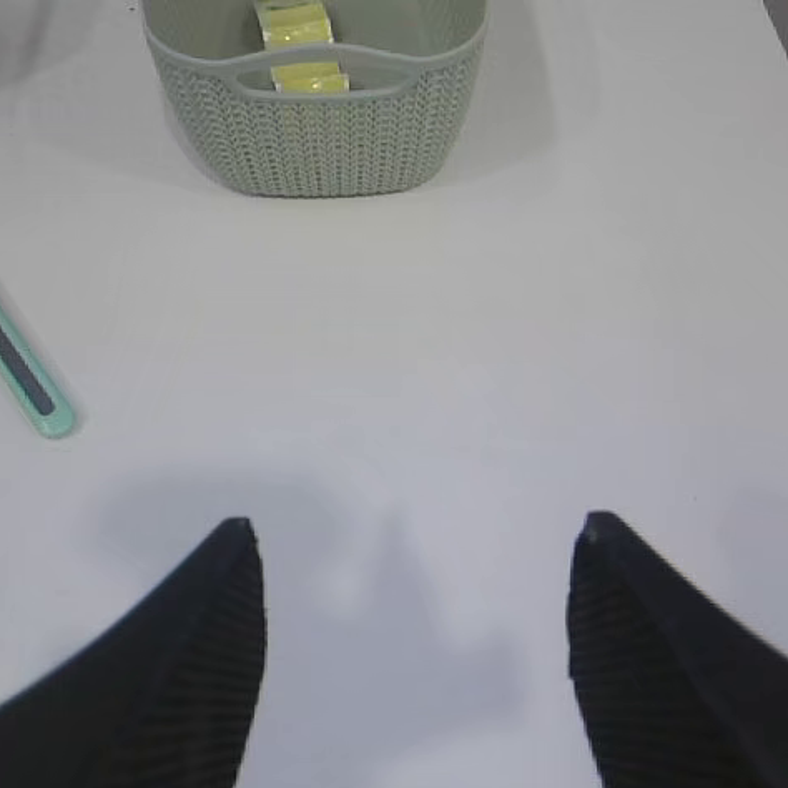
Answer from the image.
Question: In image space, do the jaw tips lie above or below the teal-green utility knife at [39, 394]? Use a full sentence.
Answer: The jaw tips appear below the teal-green utility knife at [39, 394] in the picture.

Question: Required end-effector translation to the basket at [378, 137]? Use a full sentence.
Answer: Reaching the basket at [378, 137] means the fingers travel 10mm left, 15mm up and 282mm forward.

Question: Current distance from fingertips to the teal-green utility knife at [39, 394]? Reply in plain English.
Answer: Distance from the fingertips to the teal-green utility knife at [39, 394]: 272mm.

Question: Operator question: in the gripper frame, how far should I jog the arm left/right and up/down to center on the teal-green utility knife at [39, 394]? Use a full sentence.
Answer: To line the gripper up with the teal-green utility knife at [39, 394] in its own frame, it should move 152mm left and 78mm down.

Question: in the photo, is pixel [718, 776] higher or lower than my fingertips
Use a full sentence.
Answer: In the photo, pixel [718, 776] appears lower than the fingertips.

